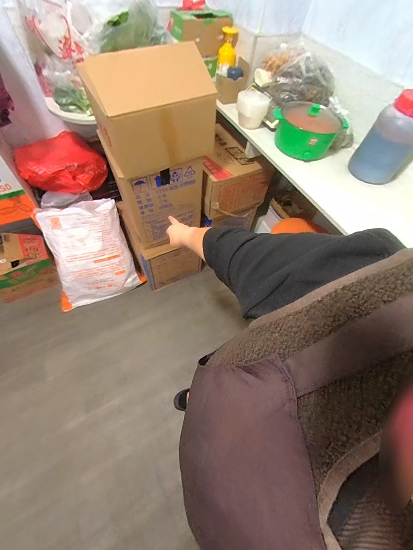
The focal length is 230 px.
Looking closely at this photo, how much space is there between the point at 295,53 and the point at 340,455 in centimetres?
133.6

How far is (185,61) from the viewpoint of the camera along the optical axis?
2.377 ft

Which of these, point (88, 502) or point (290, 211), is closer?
point (88, 502)

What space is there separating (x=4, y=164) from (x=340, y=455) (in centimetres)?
142.1

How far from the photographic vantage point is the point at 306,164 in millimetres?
1013

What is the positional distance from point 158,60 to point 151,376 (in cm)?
143.4

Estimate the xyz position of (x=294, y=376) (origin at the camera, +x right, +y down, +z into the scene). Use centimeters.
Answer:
(7.6, 8.8, 19.6)

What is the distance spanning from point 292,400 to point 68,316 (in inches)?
64.40

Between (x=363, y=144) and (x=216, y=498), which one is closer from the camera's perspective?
(x=216, y=498)

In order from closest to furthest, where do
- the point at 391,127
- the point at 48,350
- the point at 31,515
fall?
1. the point at 391,127
2. the point at 31,515
3. the point at 48,350

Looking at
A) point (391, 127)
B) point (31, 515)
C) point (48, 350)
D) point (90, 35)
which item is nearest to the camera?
point (90, 35)

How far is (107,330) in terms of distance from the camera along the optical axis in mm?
1485

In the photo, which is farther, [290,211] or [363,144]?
[290,211]

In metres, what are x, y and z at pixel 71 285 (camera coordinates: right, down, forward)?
(-0.800, 0.063, 1.335)

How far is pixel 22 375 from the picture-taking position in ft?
4.184

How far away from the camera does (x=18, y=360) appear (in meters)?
1.317

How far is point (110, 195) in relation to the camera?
1.359m

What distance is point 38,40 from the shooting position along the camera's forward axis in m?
0.849

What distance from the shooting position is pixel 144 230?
45.00 inches

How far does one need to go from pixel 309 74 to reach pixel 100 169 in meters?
1.079

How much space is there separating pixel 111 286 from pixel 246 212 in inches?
37.75

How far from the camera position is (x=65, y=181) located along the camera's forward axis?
1199mm

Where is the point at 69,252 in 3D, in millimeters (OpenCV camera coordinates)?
(-746, -124, 1232)
